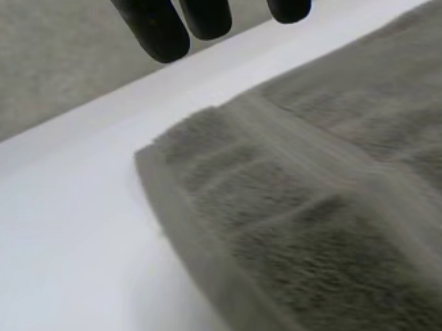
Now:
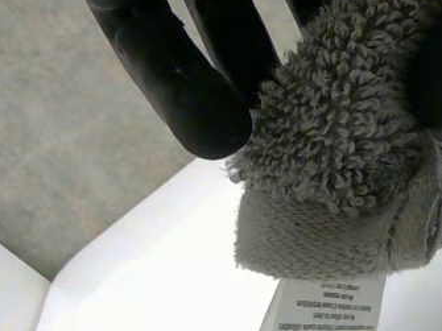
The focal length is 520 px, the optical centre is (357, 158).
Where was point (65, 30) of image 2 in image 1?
out of view
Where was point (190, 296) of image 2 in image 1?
out of view
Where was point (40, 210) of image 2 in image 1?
out of view
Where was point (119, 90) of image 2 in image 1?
out of view
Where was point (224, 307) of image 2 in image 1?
out of view
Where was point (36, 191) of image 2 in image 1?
out of view
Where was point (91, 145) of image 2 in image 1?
out of view
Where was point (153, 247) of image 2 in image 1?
out of view
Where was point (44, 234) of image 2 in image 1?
out of view
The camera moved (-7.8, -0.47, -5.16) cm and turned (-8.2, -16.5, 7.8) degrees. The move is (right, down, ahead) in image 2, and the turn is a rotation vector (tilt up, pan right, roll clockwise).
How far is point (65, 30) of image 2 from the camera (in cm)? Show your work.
In image 1: out of view, so can't triangulate
Estimated depth ≈ 61.0 cm
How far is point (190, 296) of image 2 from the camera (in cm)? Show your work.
In image 1: out of view, so can't triangulate
Estimated depth ≈ 43.4 cm
